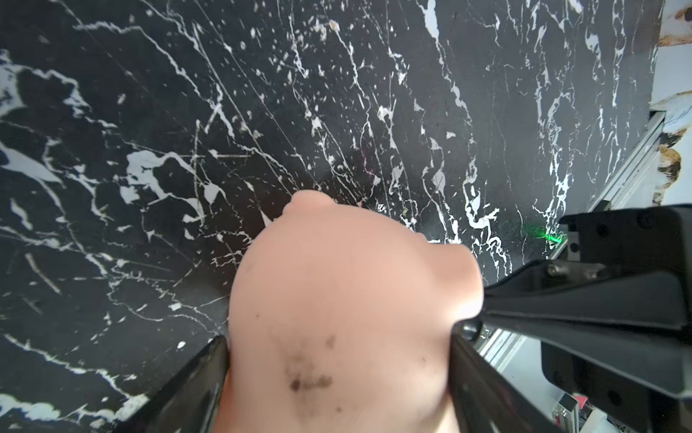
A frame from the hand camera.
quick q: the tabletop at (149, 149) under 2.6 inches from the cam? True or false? false
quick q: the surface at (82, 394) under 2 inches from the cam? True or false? false
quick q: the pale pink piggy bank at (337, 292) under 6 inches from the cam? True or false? true
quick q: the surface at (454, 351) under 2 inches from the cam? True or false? false
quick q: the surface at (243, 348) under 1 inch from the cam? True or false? false
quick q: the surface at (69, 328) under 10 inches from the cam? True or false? true
